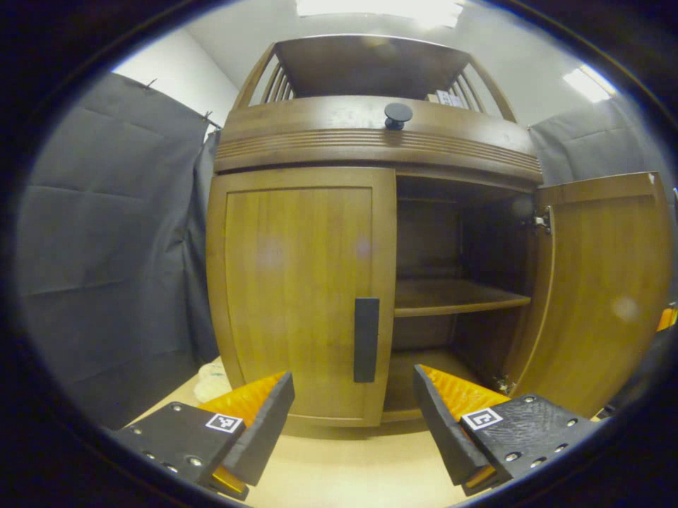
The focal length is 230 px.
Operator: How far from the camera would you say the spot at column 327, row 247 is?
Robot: 27.4cm
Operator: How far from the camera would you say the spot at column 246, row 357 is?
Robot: 28.1cm
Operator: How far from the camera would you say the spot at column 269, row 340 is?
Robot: 28.1cm
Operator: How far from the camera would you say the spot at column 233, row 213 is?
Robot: 26.5cm
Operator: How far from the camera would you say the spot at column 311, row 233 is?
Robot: 27.1cm
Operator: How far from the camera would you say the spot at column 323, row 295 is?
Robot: 27.8cm
